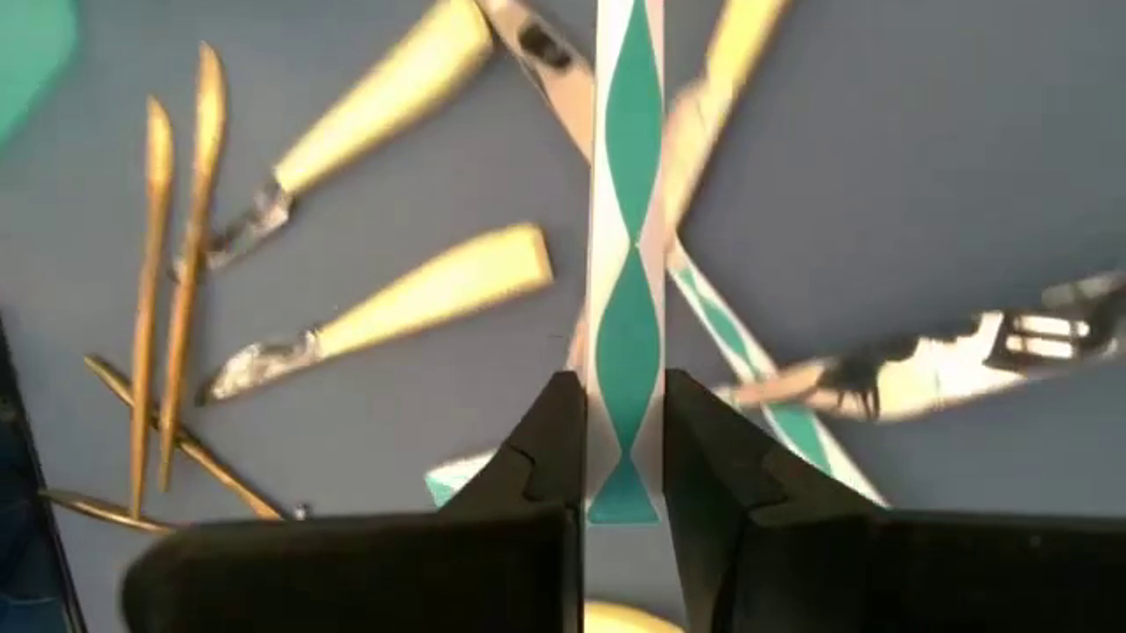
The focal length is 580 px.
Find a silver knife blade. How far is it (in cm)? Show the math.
Location: (556, 69)
Opposite edges: (532, 81), (576, 51)
Size in pixels = sqrt((576 - 532)^2 + (81 - 51)^2) = 53 px
Physical size: about 1.6 cm
Distance from the camera = focal length * physical size / size in pixels = 580 * 1.6 / 53 = 17.5 cm
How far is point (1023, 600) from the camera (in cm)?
3.6
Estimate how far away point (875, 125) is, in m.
0.14
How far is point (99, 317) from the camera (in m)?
0.33
